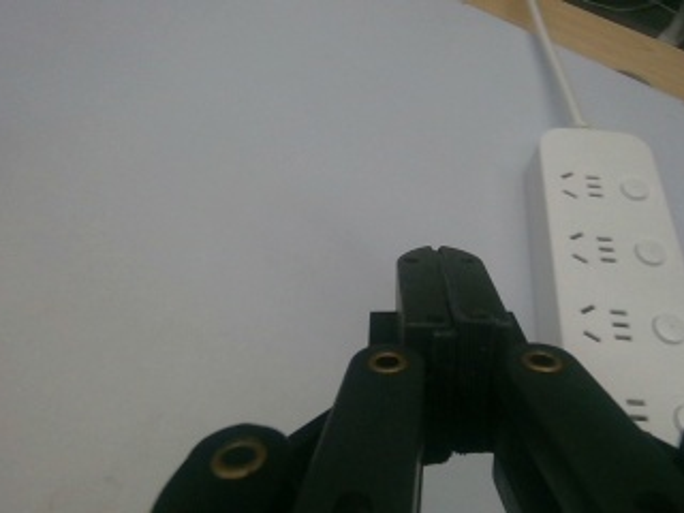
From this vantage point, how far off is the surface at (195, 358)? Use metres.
0.240

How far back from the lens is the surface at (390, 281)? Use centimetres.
25.6

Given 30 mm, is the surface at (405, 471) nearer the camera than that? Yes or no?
no

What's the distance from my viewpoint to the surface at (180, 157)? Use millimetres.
315

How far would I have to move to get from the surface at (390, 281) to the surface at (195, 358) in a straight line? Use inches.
4.2

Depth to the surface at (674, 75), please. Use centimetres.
35.9

